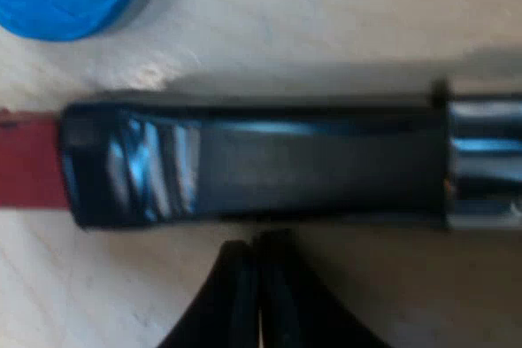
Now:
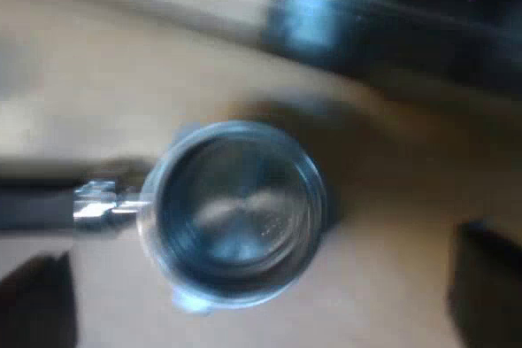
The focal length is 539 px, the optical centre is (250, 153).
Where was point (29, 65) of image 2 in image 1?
out of view
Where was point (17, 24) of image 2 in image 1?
out of view
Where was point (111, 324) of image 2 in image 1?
out of view
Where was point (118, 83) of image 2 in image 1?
out of view
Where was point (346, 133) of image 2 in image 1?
out of view
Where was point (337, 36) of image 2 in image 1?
out of view
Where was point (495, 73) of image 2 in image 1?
out of view
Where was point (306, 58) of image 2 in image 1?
out of view
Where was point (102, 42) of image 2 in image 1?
out of view
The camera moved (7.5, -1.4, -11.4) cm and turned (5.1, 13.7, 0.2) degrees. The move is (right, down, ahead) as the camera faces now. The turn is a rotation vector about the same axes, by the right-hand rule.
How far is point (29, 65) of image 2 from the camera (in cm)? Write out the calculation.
In image 1: out of view, so can't triangulate
Depth by eye ≈ 21.9 cm
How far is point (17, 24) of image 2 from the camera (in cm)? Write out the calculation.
In image 1: out of view, so can't triangulate
Depth by eye ≈ 21.8 cm
